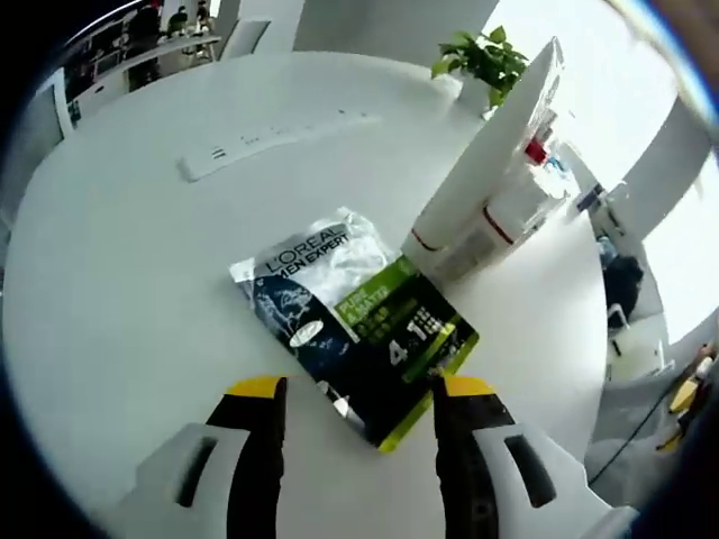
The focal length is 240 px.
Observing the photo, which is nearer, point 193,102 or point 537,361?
point 537,361

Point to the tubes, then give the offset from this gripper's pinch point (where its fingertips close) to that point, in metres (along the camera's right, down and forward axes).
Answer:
(482, 191), offset (0.061, -0.089, -0.020)

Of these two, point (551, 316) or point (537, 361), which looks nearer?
point (537, 361)

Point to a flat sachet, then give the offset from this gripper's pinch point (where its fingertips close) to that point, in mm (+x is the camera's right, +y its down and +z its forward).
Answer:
(357, 323), offset (-1, -16, 22)

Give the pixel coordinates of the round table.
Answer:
(136, 292)

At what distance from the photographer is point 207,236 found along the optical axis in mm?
150

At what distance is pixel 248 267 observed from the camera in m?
0.149

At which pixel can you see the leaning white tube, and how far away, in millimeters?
[485,170], 96 millimeters

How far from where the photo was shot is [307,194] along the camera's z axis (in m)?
0.197

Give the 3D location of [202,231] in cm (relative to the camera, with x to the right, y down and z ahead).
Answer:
(-12.3, -2.9, 15.1)

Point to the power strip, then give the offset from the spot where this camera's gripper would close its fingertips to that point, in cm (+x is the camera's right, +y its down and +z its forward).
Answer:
[270, 139], offset (-10.3, -19.7, 10.1)

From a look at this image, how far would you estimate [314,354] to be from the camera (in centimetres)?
13.1

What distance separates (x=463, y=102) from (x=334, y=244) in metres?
0.832

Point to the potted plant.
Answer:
(485, 62)

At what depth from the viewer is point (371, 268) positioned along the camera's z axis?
0.175 metres

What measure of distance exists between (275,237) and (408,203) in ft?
0.432

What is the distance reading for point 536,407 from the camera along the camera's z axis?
0.153m

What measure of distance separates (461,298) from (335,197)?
14.0cm

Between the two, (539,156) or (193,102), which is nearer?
(539,156)

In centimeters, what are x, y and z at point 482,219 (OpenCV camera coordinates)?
(6.4, -2.7, 11.5)

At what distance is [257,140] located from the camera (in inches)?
8.66

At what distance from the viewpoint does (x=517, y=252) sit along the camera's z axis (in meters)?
0.251

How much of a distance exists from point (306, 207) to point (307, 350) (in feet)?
0.381
